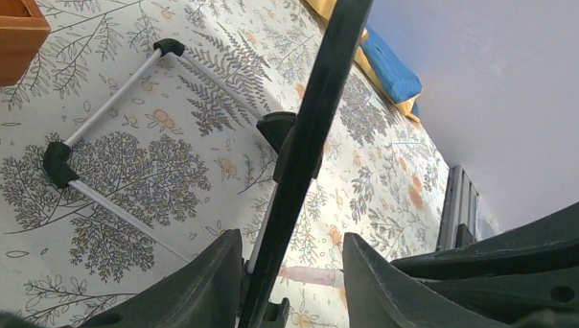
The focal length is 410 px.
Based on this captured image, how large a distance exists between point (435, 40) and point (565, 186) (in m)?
0.388

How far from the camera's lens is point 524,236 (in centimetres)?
20.2

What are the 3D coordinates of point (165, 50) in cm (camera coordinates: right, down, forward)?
(-9.6, -8.8, 32.7)

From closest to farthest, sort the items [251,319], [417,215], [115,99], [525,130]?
[251,319] < [115,99] < [417,215] < [525,130]

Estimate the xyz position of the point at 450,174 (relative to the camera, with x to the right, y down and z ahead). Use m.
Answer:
(0.317, 0.020, 0.803)

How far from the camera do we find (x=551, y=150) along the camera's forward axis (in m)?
0.778

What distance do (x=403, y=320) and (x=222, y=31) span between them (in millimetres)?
381

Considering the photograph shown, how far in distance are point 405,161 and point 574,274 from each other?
1.467 feet

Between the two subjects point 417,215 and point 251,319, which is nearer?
point 251,319

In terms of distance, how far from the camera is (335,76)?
101 millimetres

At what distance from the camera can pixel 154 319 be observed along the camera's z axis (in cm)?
7.0

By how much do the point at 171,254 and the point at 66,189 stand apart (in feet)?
0.224

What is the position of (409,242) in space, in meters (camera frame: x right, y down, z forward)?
(0.151, 0.098, 0.506)

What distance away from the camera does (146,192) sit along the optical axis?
256mm

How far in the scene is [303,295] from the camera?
317 millimetres

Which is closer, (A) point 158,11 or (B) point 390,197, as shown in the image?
(A) point 158,11

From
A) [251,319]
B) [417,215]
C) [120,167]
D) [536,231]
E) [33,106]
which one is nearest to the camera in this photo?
[251,319]

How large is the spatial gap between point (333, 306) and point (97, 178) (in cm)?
20.9

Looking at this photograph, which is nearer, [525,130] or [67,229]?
[67,229]

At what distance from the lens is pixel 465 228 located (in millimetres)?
654

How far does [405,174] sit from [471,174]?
0.331 meters

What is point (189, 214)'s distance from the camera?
0.272 metres

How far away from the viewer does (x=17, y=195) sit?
20.1 centimetres
